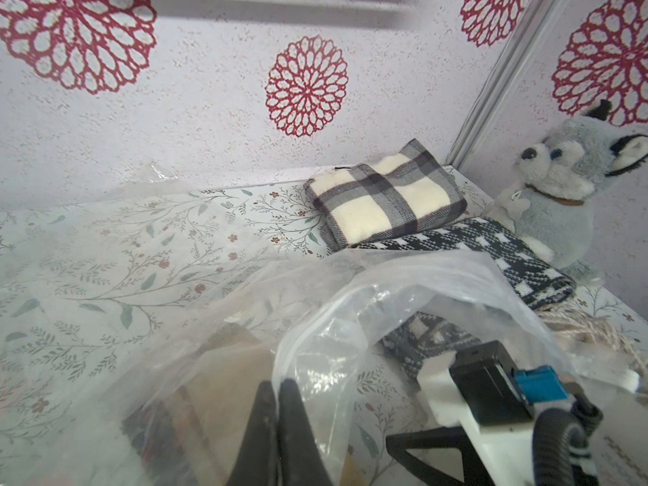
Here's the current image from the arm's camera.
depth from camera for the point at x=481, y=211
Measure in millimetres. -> 638 millimetres
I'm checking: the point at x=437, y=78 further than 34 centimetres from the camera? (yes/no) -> yes
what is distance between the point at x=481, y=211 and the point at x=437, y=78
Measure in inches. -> 11.1 inches
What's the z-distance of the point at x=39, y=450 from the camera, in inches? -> 8.6 inches
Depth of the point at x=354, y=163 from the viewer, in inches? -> 27.1 inches
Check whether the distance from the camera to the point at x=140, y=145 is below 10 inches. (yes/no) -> no
